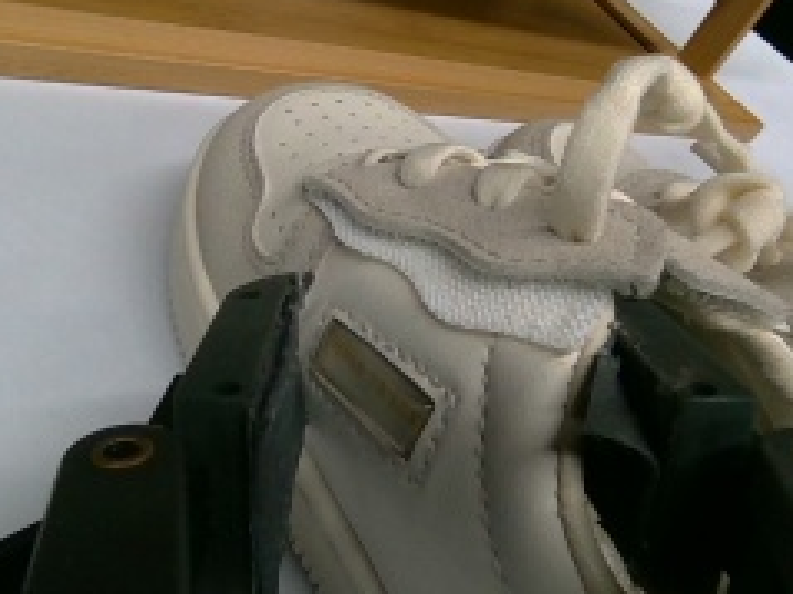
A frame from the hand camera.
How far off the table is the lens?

Roughly 115 mm.

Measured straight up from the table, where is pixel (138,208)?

Roughly 0 mm.

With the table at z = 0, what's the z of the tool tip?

Roughly 37 mm.

